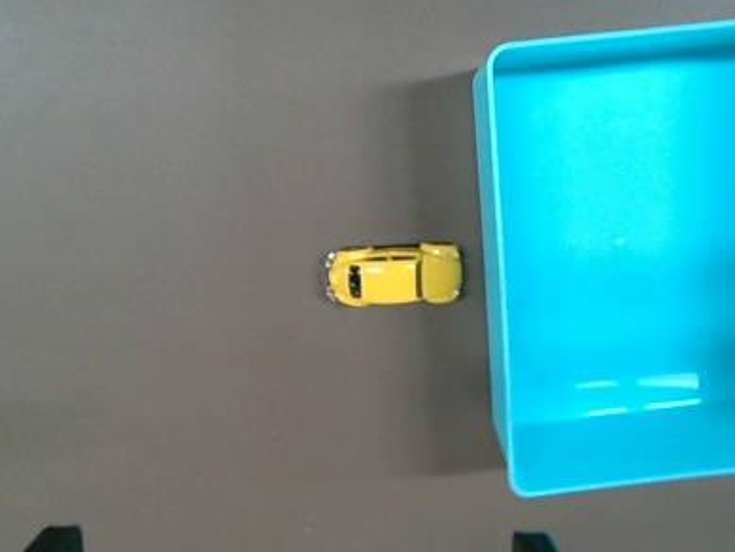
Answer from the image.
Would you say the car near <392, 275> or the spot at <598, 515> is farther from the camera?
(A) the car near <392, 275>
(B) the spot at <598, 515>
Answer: B
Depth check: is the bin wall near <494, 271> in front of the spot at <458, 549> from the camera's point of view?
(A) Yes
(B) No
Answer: A
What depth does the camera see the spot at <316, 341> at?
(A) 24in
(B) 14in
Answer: A
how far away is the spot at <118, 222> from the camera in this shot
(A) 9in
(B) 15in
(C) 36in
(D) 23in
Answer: D
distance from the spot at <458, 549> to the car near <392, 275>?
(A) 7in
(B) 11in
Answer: B
